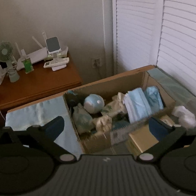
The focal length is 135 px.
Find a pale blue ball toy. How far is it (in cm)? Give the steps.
Position in the image: (94, 103)
Opposite edges: (86, 96), (101, 110)
Size in pixels = √((101 − 86)² + (110 − 96)²) = 21 px
Actual size ≈ 4.6 cm
Depth = focal length × actual size / size in pixels = 135 × 4.6 / 21 = 29.6 cm
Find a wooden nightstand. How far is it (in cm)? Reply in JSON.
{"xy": [35, 87], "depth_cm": 52.7}
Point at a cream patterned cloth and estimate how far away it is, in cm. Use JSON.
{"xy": [103, 121], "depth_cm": 25.4}
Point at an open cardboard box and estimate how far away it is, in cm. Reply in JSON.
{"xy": [90, 142], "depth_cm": 21.8}
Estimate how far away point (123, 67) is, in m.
0.920
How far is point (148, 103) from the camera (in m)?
0.306
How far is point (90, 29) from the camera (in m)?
0.851
